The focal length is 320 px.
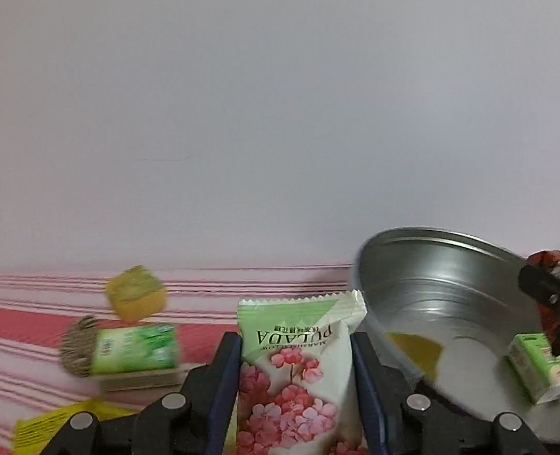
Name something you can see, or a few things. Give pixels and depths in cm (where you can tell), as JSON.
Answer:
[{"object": "yellow sachet", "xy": [46, 435]}, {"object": "tin", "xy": [435, 285], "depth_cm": 28.4}, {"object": "white marshmallow packet", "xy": [298, 389], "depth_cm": 9.1}, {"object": "yellow wedge", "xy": [414, 348]}, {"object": "small green tissue pack", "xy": [540, 368]}, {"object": "yellow sponge block", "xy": [135, 299], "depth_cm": 27.1}]

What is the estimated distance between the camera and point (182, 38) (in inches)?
9.81

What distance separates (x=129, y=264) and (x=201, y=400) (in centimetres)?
31.4

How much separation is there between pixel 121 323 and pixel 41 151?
223mm

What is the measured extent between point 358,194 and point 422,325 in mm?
149

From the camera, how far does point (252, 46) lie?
258 millimetres

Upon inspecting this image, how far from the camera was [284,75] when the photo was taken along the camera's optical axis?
271 mm

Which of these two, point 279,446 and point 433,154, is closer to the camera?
point 279,446

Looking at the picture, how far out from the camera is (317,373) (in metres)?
0.093

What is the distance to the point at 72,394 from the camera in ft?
0.579

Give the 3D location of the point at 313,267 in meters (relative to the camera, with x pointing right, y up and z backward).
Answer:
(0.039, -0.045, -0.360)

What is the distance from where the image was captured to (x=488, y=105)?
0.287 meters

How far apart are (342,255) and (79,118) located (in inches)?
13.09

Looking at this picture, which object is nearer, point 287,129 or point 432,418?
point 432,418

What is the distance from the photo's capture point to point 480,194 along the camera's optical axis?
33.4cm

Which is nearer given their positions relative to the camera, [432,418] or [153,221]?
[432,418]

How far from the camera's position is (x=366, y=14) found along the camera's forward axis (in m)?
0.249

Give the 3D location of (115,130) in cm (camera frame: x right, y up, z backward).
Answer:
(-16.8, 10.3, -28.5)
